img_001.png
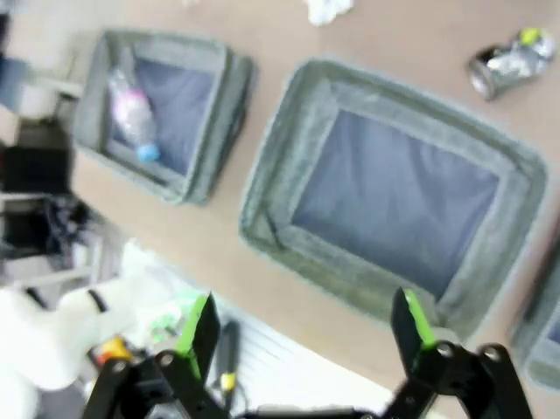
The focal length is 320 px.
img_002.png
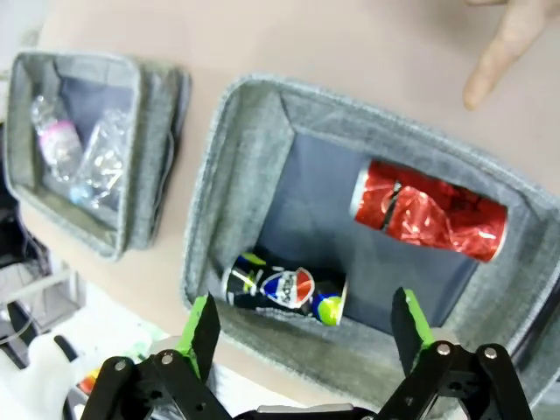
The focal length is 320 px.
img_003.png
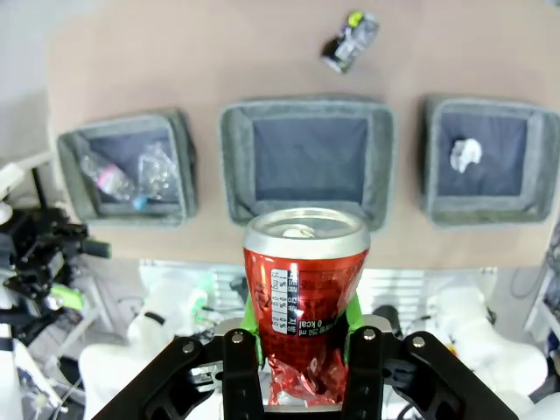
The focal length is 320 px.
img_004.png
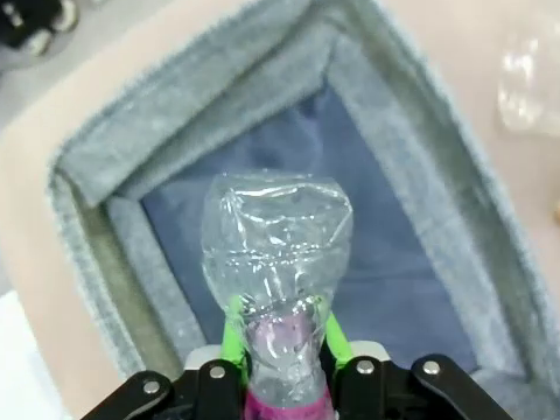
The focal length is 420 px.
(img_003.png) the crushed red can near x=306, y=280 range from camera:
0.103 meters
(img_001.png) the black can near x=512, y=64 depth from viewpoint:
0.246 meters
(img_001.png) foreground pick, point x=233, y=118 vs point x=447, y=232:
Point x=447, y=232
